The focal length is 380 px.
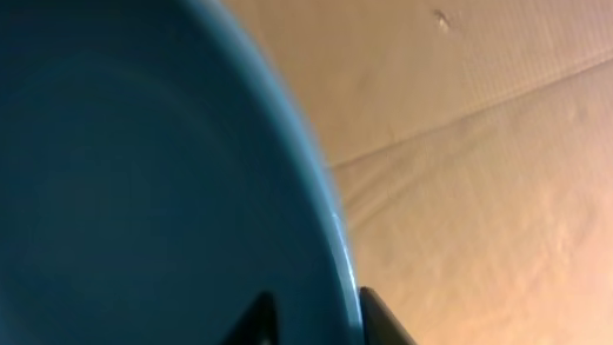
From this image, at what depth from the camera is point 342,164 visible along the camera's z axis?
1.649 feet

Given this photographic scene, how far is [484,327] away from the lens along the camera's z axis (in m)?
0.528

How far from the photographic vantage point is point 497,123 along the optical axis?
45.2cm

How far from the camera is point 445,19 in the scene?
433 millimetres

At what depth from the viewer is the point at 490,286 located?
20.03 inches

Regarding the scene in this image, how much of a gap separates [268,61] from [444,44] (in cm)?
21.0

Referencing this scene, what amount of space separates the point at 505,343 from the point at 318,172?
0.359m

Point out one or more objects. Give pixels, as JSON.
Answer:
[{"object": "plate", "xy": [111, 184]}]

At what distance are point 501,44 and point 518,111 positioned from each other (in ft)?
0.260

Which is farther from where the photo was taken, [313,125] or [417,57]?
[313,125]

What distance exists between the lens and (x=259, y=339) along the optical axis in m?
0.071

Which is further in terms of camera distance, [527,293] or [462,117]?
[527,293]

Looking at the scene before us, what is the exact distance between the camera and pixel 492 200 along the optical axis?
476mm

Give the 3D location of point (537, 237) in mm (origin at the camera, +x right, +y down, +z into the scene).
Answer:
(291, 82, 477)

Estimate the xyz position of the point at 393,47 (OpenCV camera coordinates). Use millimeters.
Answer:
(102, -146, 452)

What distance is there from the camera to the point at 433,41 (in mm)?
441

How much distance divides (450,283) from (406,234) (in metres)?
0.092
